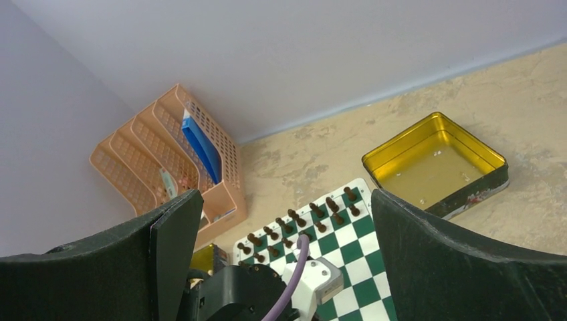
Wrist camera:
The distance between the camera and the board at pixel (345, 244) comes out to 20.5in.
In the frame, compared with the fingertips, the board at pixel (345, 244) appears lower.
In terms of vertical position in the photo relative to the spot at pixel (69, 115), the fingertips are further down.
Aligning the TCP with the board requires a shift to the right.
